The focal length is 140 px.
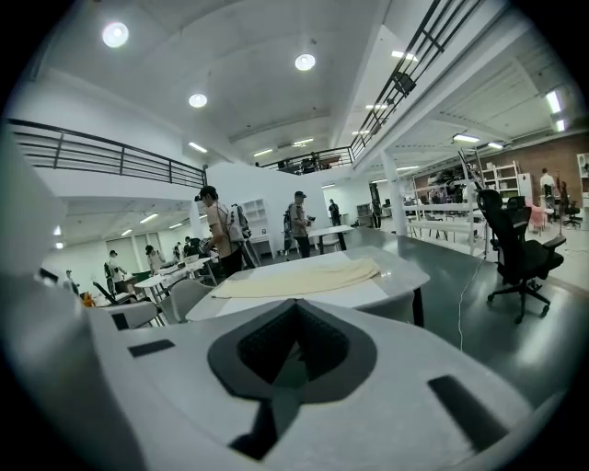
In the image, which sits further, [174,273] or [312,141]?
[312,141]

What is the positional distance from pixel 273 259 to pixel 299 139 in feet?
26.274

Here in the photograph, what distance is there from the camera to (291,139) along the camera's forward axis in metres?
8.039

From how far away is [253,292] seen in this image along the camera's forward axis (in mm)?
726

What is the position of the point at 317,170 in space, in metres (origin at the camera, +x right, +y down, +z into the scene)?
(1.043, -2.813, 6.205)

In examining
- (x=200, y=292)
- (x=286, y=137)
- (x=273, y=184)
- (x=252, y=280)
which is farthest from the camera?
(x=286, y=137)

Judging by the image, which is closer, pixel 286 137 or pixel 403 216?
pixel 403 216

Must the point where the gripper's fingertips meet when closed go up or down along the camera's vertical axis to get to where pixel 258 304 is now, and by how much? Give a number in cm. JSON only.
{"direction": "down", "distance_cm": 30.5}

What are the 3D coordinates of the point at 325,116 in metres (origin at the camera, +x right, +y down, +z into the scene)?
(1.657, -6.209, 6.230)

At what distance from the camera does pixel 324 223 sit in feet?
15.090

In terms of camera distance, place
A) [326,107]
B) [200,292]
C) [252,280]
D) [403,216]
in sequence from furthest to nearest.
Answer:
1. [326,107]
2. [403,216]
3. [200,292]
4. [252,280]

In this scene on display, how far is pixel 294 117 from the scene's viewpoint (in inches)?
240.95

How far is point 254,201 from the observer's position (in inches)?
180.03

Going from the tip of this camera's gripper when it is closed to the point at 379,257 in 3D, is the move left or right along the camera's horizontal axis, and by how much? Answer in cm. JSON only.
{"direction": "right", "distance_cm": 55.4}

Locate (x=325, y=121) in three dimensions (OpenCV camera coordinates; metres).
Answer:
(1.736, -6.189, 6.655)

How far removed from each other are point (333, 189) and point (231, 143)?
6.621 m

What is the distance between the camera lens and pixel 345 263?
0.812 m

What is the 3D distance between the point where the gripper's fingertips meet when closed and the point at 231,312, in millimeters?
645

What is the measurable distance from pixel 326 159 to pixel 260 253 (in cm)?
504.7

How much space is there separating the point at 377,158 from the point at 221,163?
574.5cm

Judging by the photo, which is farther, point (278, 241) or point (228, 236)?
point (278, 241)

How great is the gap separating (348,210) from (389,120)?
15.248ft

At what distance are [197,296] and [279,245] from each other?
368.8cm

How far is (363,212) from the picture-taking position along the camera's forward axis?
6.606 metres

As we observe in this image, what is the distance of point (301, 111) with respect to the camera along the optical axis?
574.7 cm

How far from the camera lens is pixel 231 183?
15.544ft

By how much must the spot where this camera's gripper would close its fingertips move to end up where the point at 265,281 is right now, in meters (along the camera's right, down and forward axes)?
(-0.178, 0.272, 0.727)
